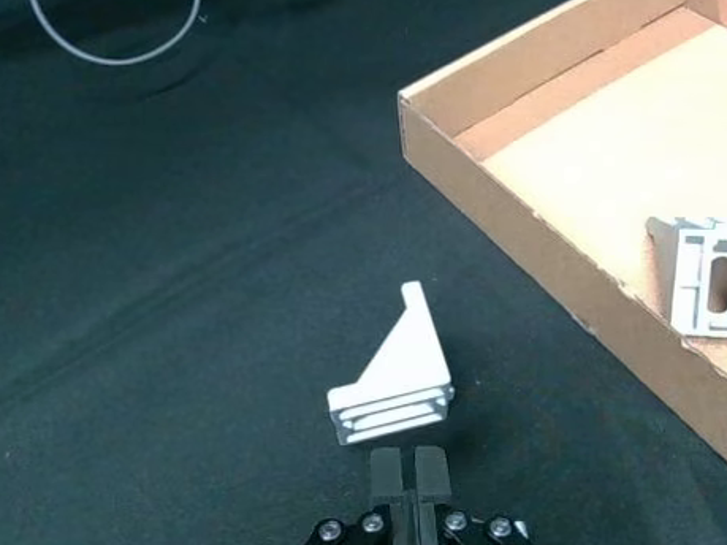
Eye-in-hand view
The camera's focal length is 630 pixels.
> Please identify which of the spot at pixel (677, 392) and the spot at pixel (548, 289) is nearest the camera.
spot at pixel (677, 392)
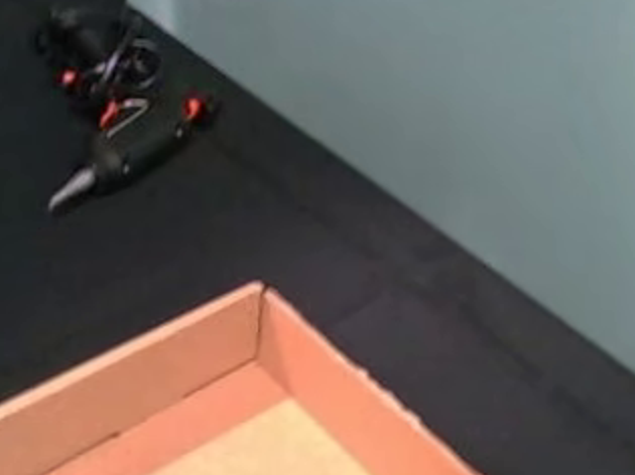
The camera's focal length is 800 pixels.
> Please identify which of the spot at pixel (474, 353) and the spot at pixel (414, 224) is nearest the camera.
spot at pixel (474, 353)
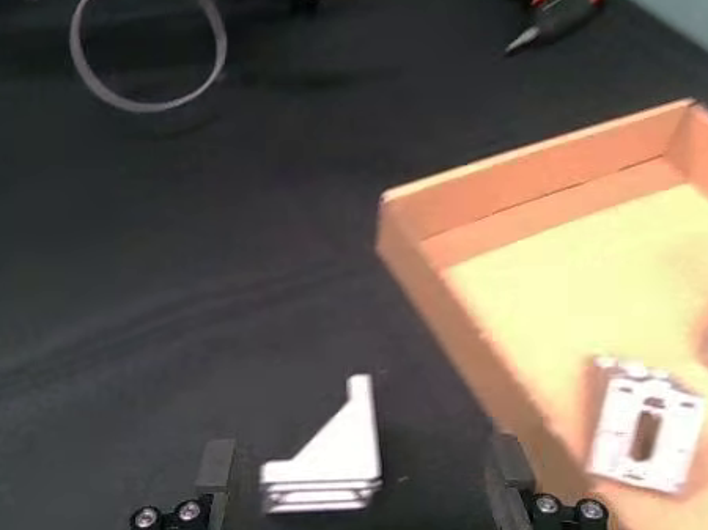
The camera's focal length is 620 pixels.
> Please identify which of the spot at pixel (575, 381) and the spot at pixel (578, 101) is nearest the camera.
spot at pixel (575, 381)
